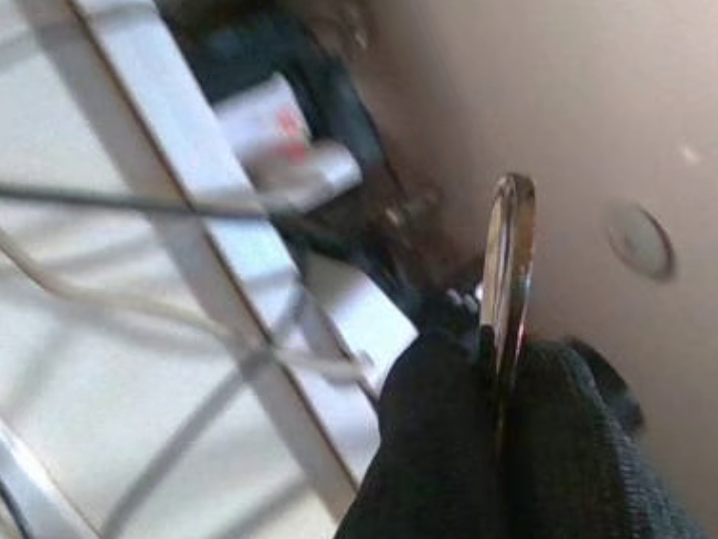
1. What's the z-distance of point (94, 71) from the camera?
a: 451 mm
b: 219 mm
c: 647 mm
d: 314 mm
a
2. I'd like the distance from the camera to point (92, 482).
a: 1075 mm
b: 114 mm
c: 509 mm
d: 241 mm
c
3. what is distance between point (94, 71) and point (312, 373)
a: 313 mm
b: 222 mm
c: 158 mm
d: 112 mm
b
